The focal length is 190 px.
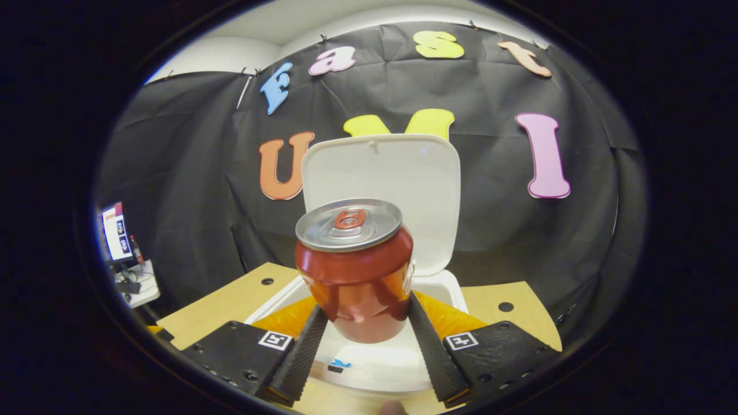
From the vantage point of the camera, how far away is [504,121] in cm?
37.7

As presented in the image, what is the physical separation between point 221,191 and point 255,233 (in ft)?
1.175

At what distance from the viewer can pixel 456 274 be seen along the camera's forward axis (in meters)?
0.545

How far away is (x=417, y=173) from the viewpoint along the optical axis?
20.2 cm

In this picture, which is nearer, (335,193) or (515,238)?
(335,193)

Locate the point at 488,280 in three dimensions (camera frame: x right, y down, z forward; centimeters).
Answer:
(41.7, 27.1, 51.8)

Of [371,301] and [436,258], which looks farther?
[436,258]

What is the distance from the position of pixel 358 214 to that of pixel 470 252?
53.3 cm

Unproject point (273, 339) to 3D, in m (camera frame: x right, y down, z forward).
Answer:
(-0.048, 0.069, 0.059)

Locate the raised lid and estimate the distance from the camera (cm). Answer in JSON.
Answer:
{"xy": [383, 190], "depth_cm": 21.7}

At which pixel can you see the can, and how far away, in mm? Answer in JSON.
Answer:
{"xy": [357, 268], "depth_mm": 74}

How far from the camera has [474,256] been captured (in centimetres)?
50.2

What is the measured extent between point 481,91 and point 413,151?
20.18 inches

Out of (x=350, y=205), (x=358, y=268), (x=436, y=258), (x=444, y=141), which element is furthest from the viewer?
(x=436, y=258)

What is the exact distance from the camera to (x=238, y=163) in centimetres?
75.4

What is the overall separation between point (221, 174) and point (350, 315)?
43.99 inches

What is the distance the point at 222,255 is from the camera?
787 mm

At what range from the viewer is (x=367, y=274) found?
74mm

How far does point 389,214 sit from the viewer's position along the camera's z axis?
92 millimetres
